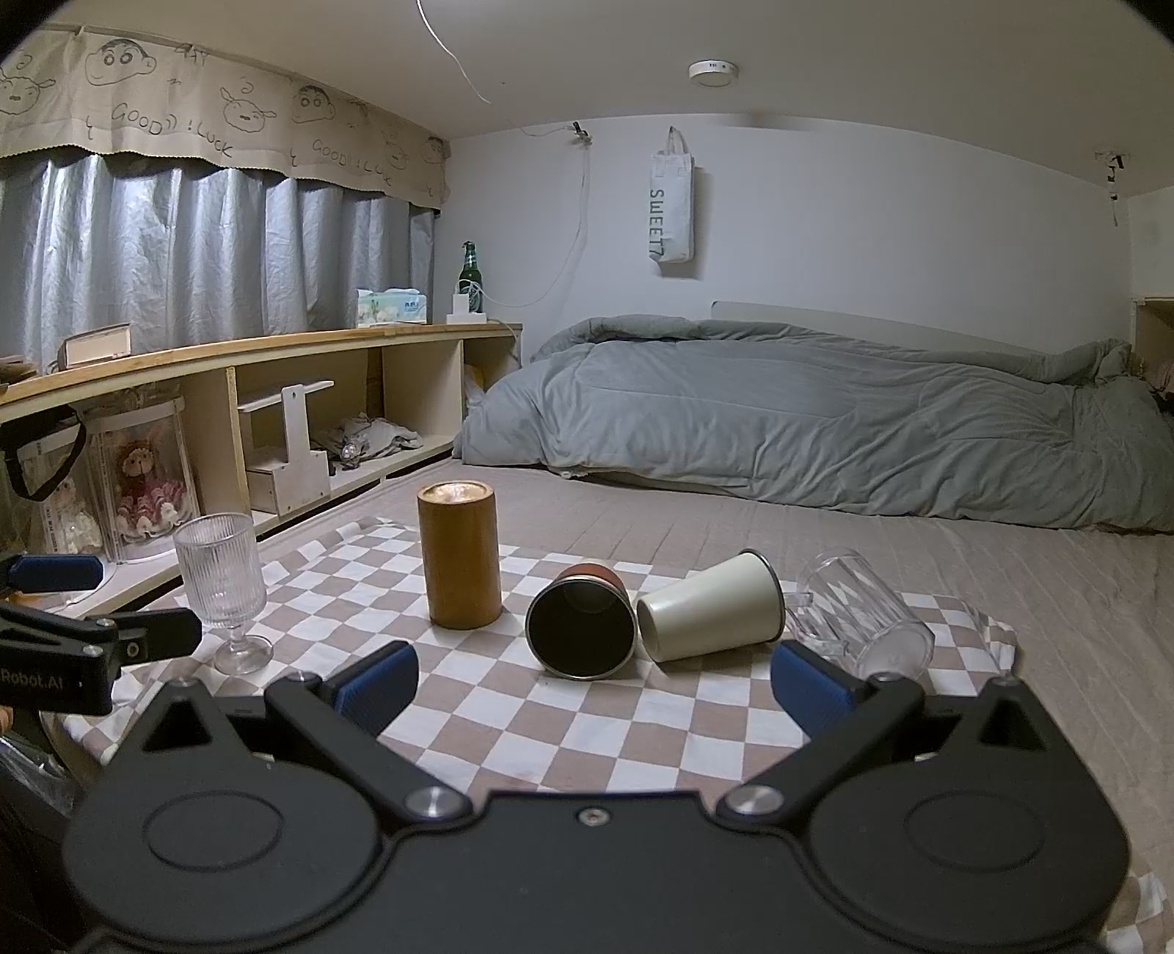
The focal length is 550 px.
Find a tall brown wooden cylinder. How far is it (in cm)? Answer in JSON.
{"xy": [458, 511], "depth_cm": 45.2}
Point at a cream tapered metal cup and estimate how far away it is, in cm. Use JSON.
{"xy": [727, 607], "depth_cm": 42.3}
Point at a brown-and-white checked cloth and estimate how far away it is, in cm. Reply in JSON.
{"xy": [491, 720], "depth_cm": 36.3}
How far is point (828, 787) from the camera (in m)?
0.06
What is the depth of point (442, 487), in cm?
48.0
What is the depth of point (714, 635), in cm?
42.3
